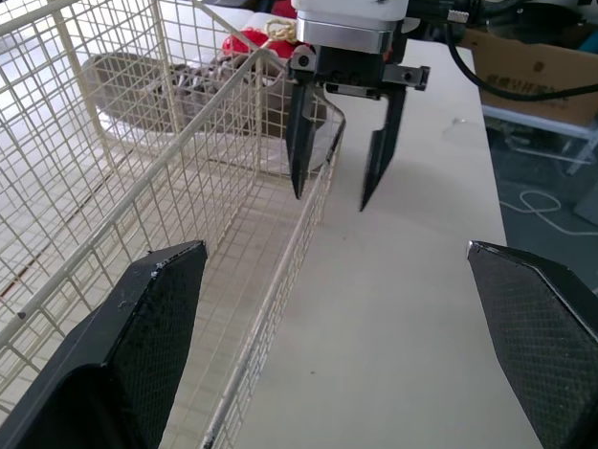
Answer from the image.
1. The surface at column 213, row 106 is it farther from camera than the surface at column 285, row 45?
no
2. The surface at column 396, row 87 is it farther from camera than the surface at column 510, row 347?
yes
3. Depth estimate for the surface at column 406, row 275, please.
12.3in
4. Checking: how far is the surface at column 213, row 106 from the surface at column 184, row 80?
5.5in
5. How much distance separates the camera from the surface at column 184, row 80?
12.4in
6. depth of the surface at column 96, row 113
12.5in
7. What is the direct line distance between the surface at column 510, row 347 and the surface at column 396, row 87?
6.6in
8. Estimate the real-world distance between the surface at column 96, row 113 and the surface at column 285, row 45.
9.5in
